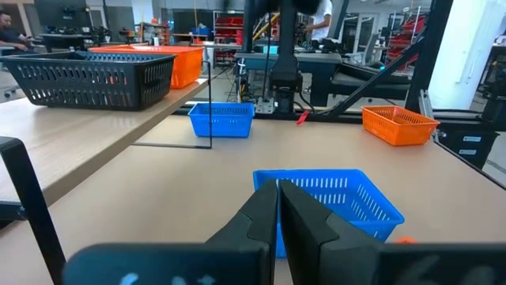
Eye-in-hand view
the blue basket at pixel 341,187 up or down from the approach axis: Down
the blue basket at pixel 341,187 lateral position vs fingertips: Right by 11.6 centimeters
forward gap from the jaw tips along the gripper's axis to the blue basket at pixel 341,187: 23.4 centimeters
